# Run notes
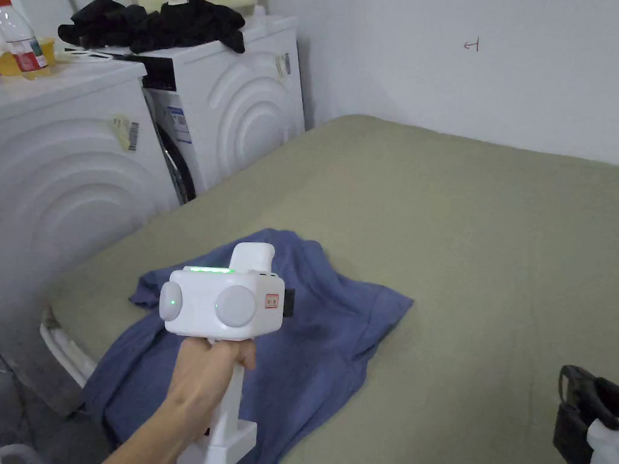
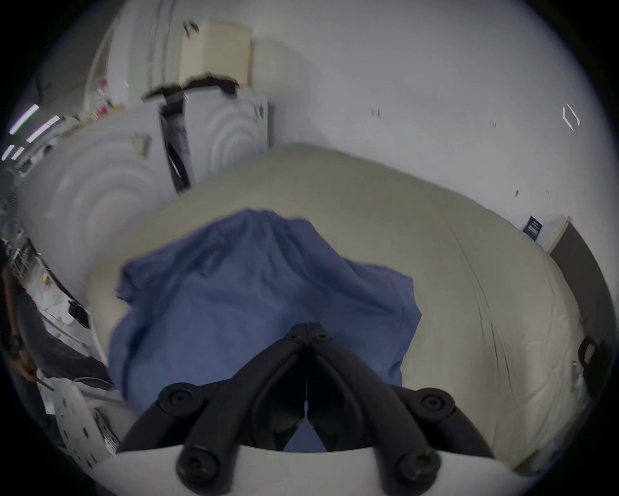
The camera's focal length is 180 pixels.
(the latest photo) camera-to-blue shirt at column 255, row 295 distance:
0.250 meters
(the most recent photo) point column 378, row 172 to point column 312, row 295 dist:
0.651 meters
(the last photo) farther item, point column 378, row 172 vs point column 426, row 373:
point column 378, row 172
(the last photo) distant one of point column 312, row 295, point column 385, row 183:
point column 385, row 183
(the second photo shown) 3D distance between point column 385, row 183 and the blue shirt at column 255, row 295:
0.589 meters
